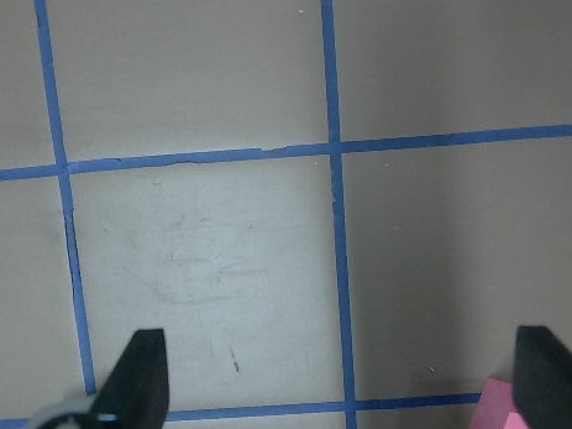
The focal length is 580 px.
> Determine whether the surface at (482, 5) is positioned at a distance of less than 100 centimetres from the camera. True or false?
True
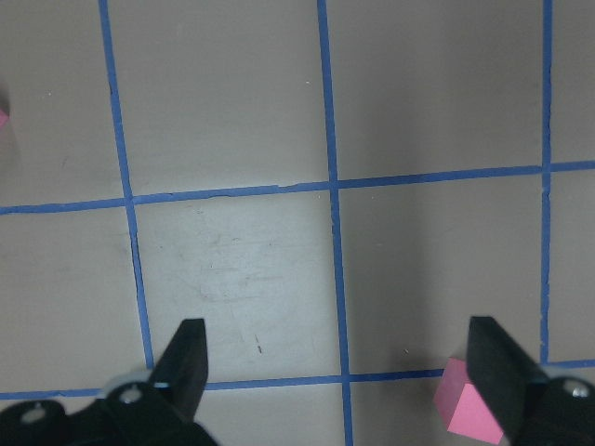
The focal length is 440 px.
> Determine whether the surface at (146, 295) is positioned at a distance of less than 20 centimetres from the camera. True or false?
False
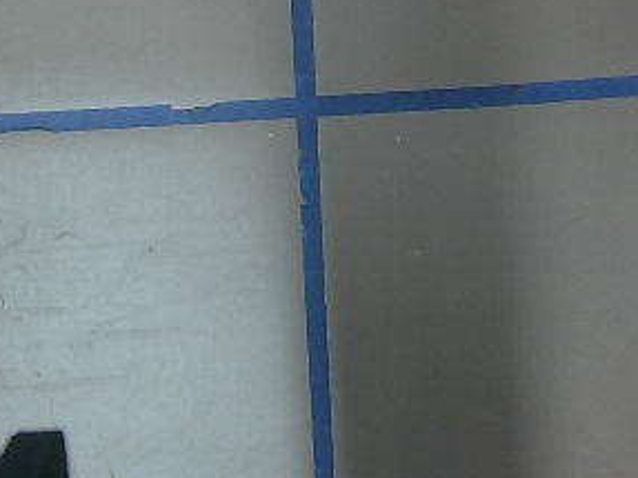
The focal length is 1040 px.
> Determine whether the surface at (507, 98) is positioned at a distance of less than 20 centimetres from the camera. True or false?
False
